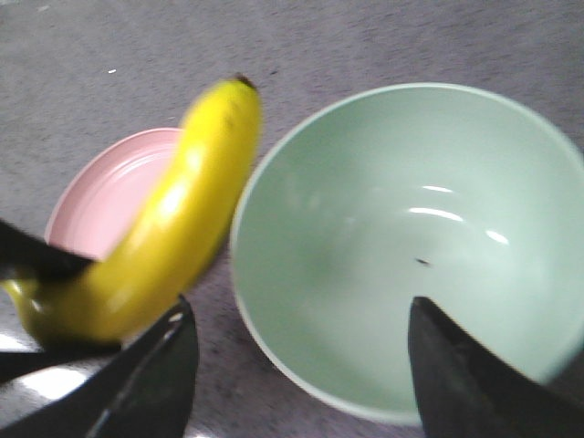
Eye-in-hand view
Query: Looking down the gripper's axis, how far ahead of the tips is the bowl at (439, 192) (mm)? No need to be exact.
Result: 207 mm.
Query: lateral offset of the banana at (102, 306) from the gripper fingers (mm)? No need to be exact.
Result: Left by 91 mm.
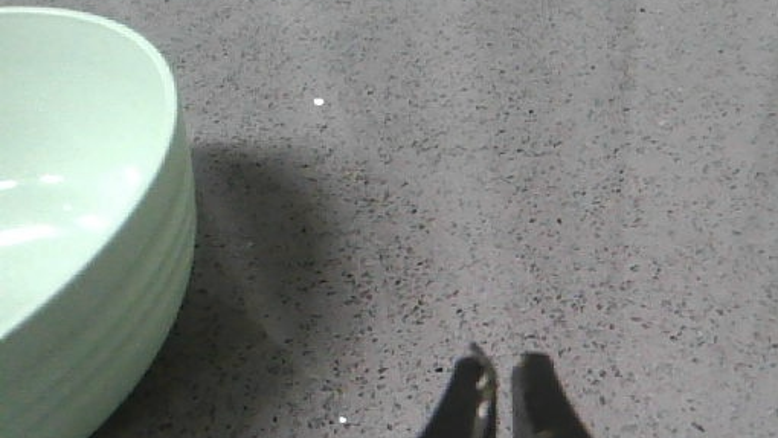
Query: Looking down the gripper's axis, how far ahead of the tips is the bowl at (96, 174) (mm)? No need to be exact.
Result: 195 mm.
Query: lateral offset of the bowl from the gripper fingers (mm)? No need to be exact.
Result: Left by 159 mm.
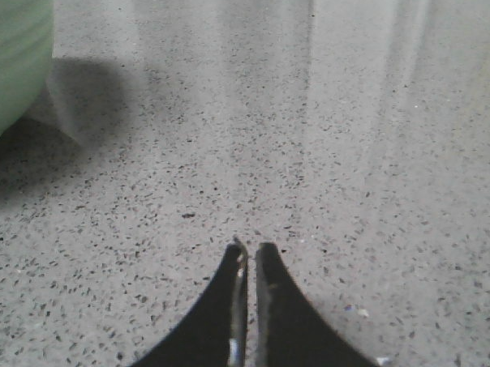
Query: Looking down the gripper's axis, how far ahead of the tips is the bowl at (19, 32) (mm)? No need to be exact.
Result: 102 mm.
Query: lateral offset of the bowl from the gripper fingers (mm)? No need to be exact.
Result: Left by 106 mm.
